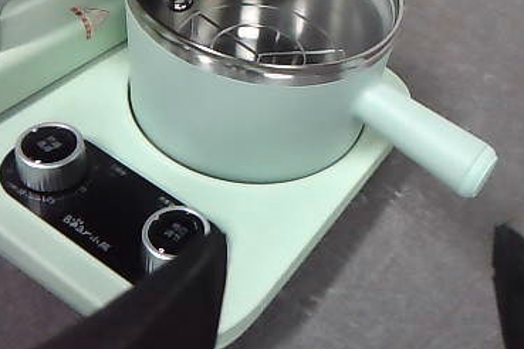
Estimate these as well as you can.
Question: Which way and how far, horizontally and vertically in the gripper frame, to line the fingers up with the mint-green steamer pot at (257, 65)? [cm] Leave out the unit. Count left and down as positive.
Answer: (+5.0, +2.7)

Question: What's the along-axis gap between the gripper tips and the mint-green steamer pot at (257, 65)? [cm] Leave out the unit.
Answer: 19.2

